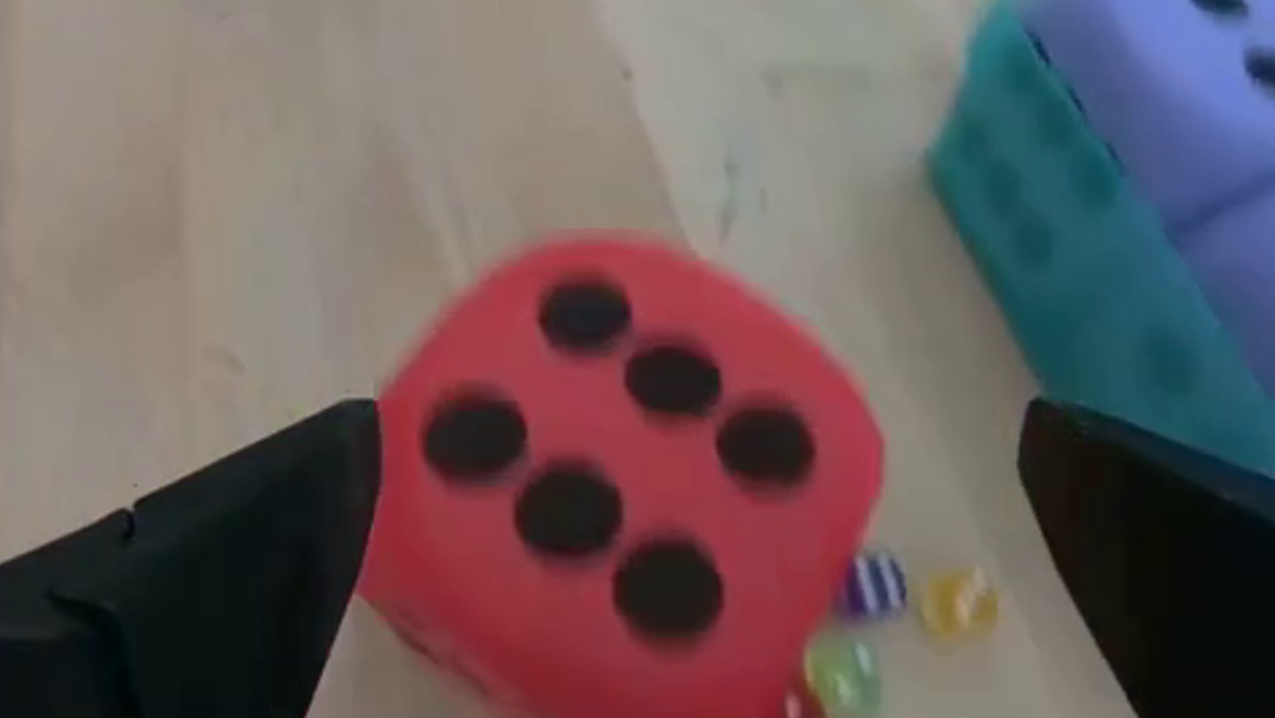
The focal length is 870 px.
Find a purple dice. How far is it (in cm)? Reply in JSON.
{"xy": [1230, 76], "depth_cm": 20.6}
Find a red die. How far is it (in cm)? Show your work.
Location: (630, 434)
Edge pixels: (422, 345), (807, 634)
Span in the image = sqrt((807 - 422)^2 + (634 - 345)^2) = 481 px
Physical span ≈ 7.7 cm
Depth = focal length * physical span / span in the image = 870 * 7.7 / 481 = 13.9 cm
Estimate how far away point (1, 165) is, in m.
0.243
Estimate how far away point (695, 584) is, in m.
0.130
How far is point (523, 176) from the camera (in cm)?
26.6
